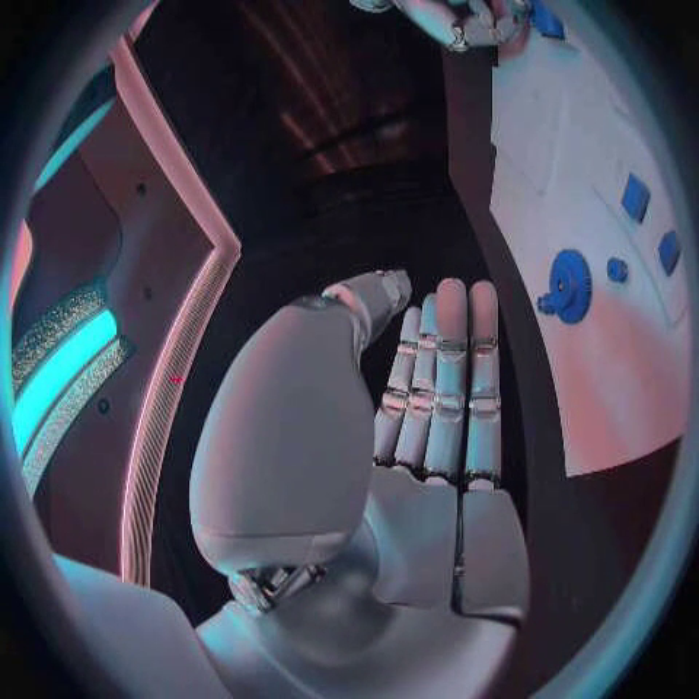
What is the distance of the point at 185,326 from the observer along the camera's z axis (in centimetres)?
122.9

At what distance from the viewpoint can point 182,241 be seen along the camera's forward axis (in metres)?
1.234

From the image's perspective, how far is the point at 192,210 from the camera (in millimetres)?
1296
